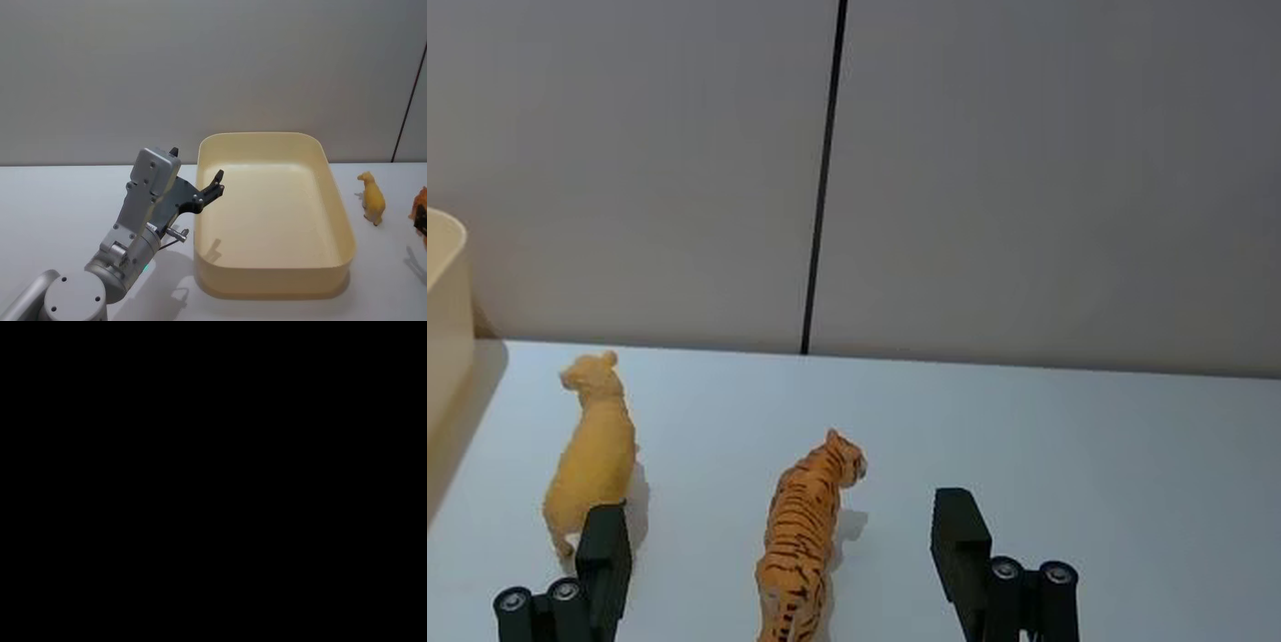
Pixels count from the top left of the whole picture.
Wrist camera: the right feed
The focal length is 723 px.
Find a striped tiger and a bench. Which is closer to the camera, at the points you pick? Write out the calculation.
Striped tiger: pixel (796, 540), depth ≈ 24.6 cm
Bench: pixel (1131, 478), depth ≈ 36.9 cm
Comparison: 24.6 < 36.9
Closer: striped tiger
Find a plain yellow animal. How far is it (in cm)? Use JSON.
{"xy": [596, 447], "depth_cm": 27.8}
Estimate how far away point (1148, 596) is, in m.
0.305
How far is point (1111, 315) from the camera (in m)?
0.430
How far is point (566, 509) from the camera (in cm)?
25.5
